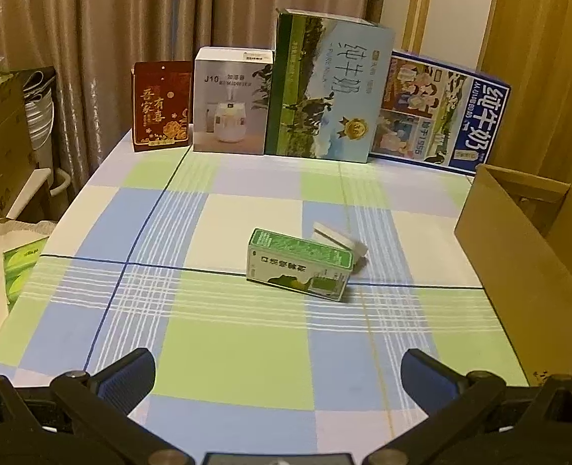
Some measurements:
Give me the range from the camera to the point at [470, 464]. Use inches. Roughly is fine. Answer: 2 in
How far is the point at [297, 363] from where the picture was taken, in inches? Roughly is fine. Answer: 14 in
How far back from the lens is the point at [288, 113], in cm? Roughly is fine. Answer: 65 cm
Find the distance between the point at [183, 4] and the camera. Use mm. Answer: 1229 mm
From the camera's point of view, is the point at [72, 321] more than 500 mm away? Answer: No
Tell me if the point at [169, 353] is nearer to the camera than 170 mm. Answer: No
